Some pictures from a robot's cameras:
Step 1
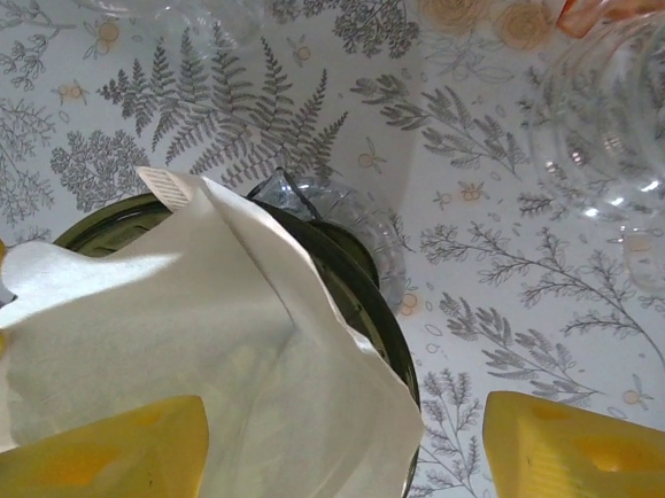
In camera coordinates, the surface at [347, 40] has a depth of 26 centimetres.
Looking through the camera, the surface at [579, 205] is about 25 centimetres away.
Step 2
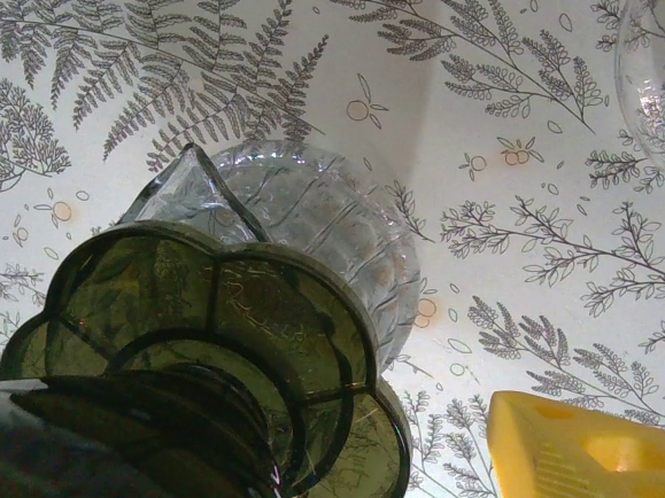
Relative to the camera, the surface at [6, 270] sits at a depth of 22 centimetres.
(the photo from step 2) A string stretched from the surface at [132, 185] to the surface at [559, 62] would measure 18 centimetres.
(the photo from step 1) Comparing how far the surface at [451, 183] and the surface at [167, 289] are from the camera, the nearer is the surface at [167, 289].
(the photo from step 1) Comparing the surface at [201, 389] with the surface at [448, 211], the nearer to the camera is the surface at [201, 389].
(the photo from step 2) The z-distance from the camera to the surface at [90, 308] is 10 centimetres.
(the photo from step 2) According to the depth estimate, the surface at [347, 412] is 9 centimetres from the camera.
